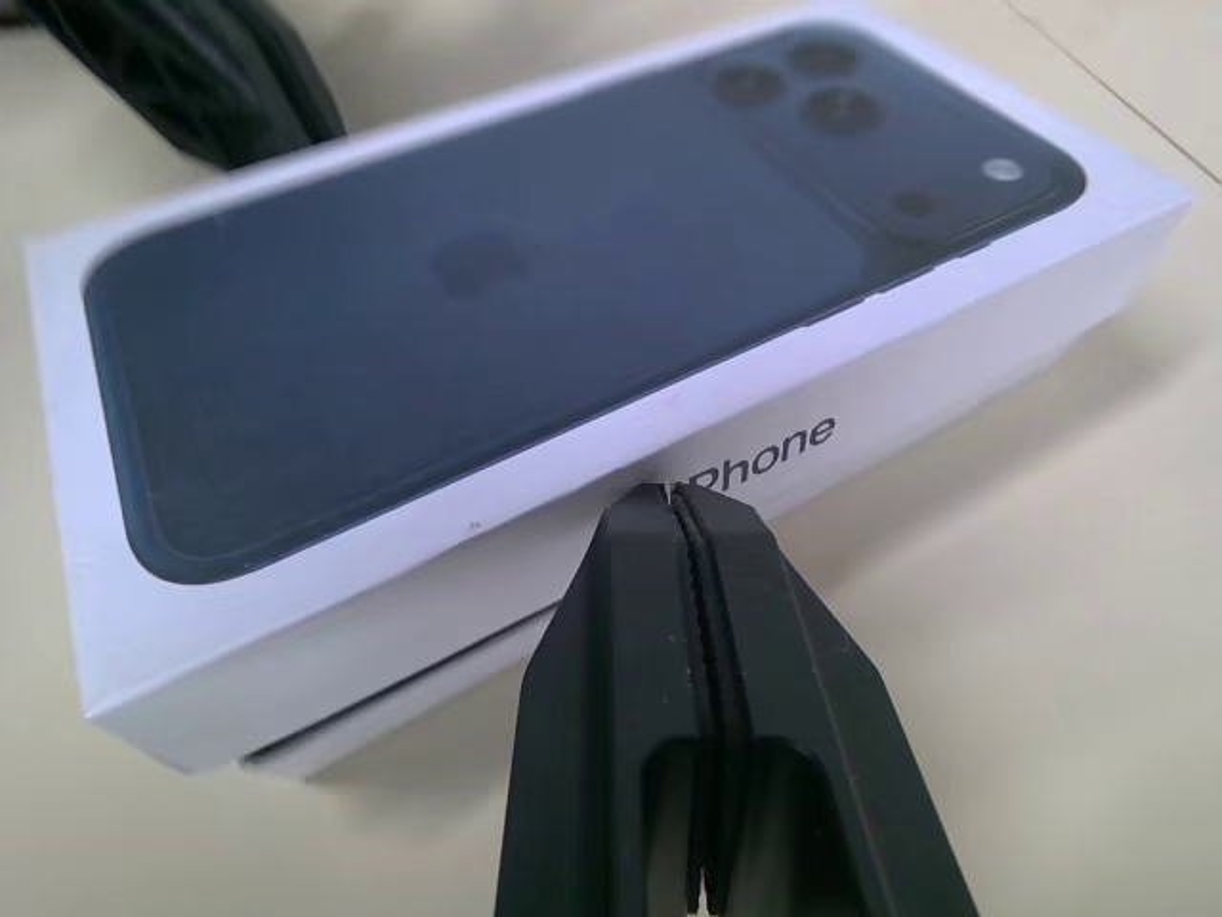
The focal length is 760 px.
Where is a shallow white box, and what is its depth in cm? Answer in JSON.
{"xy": [277, 667], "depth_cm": 8.5}
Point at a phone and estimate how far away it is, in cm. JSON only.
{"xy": [319, 352], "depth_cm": 10.3}
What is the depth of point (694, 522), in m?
0.083
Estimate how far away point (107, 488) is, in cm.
9.2
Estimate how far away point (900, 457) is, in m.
0.148
